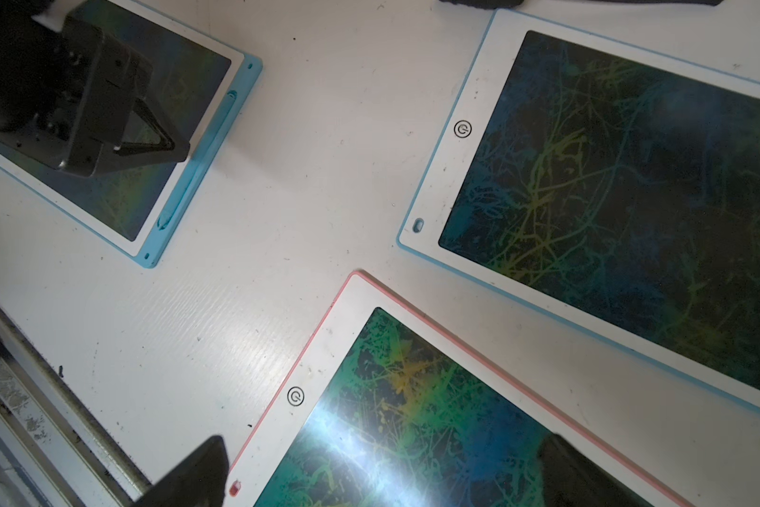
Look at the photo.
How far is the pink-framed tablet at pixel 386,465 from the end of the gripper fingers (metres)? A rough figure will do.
0.14m
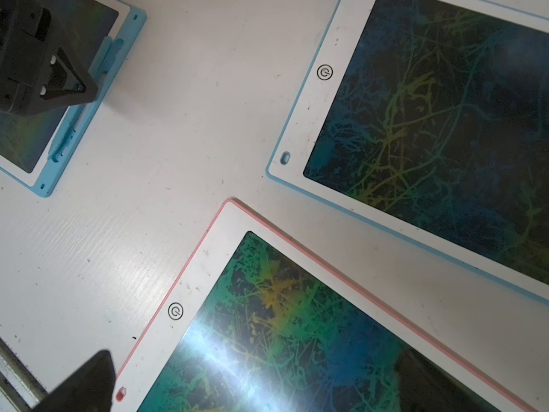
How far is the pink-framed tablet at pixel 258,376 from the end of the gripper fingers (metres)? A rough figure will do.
0.14m
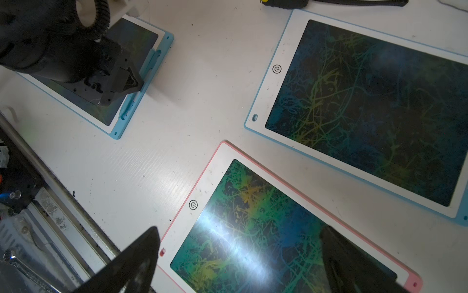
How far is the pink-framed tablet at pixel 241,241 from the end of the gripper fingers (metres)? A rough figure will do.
0.14m
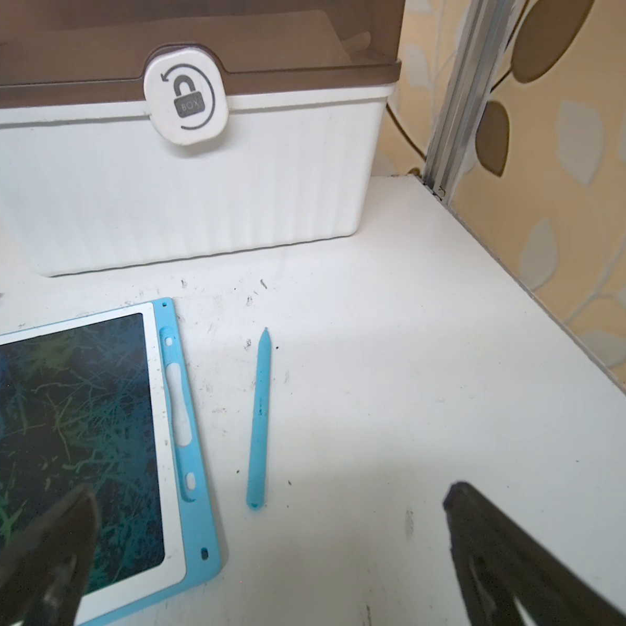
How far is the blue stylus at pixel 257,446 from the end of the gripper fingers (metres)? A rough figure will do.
0.11m
